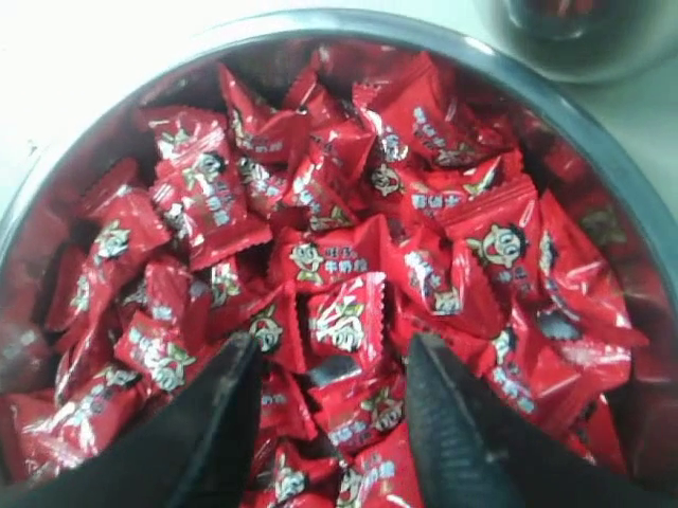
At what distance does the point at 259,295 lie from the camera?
0.174 m

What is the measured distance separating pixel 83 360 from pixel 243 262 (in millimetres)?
67

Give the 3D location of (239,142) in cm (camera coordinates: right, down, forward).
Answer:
(-3.4, -3.1, 18.0)

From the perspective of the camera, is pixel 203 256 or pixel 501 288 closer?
pixel 501 288

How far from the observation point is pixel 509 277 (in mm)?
156

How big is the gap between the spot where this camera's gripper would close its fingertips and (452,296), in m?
0.051

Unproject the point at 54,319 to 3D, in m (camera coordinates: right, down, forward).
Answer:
(-0.107, 0.033, 0.199)

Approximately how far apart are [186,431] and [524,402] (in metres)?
0.099

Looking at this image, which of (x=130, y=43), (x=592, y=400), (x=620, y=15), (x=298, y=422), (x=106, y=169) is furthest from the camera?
(x=130, y=43)

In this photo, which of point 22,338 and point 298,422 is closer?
point 298,422

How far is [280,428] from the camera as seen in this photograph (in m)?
0.169

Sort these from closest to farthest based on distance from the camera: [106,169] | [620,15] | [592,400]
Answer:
[620,15]
[592,400]
[106,169]

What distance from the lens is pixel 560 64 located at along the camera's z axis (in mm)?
146

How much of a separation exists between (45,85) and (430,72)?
0.612ft

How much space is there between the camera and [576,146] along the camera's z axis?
13.6cm

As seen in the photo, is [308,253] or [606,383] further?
[308,253]

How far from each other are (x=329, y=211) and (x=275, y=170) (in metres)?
0.031

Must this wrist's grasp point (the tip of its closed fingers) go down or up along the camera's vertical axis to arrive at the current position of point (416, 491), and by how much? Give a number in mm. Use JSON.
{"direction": "down", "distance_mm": 43}

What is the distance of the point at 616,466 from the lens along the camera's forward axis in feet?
0.451

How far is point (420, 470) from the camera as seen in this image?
106 mm

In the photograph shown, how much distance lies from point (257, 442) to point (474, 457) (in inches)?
4.47

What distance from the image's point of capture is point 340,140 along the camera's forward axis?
6.82 inches

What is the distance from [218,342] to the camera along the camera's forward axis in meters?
0.174

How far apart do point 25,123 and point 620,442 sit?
0.264 meters

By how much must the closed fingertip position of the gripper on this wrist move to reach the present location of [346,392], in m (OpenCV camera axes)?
(0.004, 0.019, 0.045)

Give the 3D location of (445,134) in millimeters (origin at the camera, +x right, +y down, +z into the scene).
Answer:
(32, -28, 153)

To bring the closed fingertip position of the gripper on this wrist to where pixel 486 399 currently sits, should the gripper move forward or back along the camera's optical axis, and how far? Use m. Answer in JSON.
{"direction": "back", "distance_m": 0.033}
